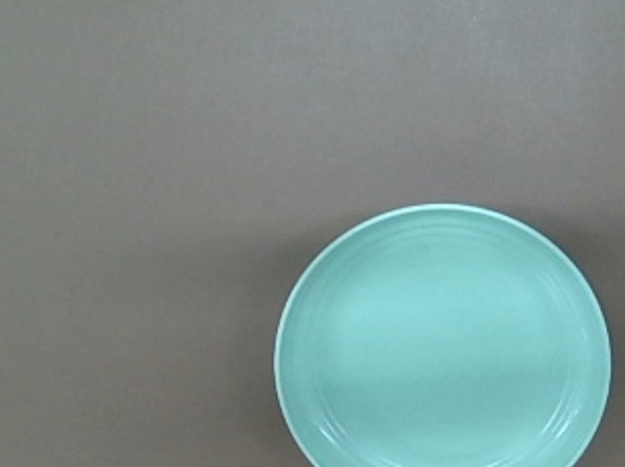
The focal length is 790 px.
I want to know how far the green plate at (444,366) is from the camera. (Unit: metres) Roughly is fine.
Around 0.47 m.

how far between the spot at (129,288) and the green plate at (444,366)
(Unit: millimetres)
Around 200 mm.

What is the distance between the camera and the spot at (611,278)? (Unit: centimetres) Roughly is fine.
Around 45 cm.

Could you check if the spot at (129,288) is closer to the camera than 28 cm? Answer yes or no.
No.

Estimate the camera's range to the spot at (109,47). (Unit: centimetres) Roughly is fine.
Around 48 cm.

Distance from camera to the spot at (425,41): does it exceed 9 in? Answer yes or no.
Yes.

